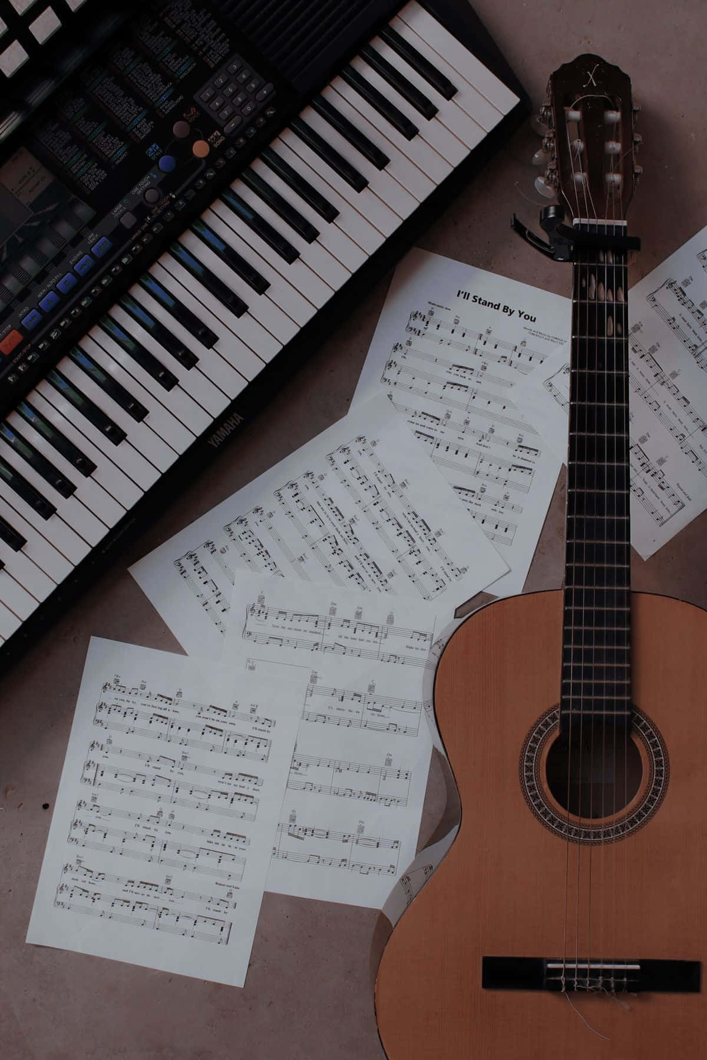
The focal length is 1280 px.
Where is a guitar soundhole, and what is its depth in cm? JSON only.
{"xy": [594, 778], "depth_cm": 111.7}
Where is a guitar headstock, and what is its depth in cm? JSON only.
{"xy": [590, 139], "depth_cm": 110.7}
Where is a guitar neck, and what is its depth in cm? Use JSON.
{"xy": [599, 494], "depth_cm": 108.5}
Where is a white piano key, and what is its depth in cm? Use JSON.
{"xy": [187, 376], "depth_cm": 115.8}
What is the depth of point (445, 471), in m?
1.25
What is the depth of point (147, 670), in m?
1.26
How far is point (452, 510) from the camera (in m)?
1.25
